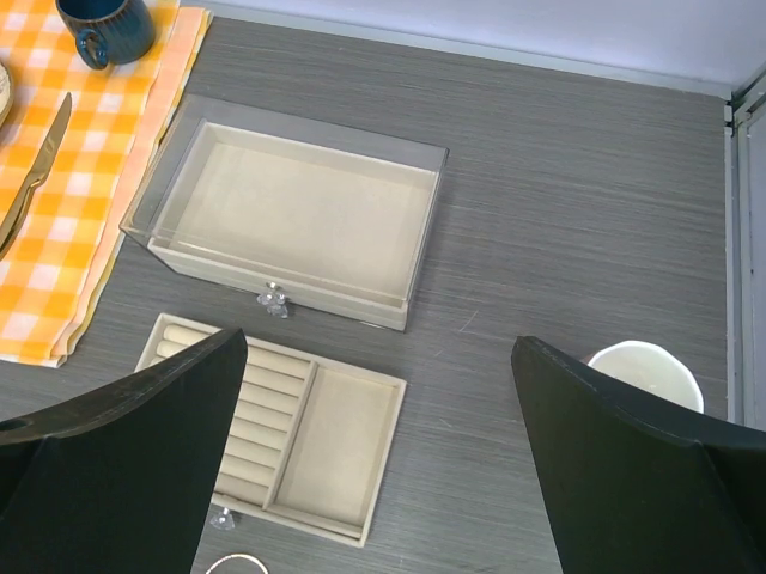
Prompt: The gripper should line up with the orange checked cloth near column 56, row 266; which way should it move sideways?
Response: left

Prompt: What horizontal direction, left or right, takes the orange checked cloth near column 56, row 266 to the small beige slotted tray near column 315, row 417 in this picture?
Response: right

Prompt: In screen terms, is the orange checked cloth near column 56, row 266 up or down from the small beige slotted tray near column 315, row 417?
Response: up

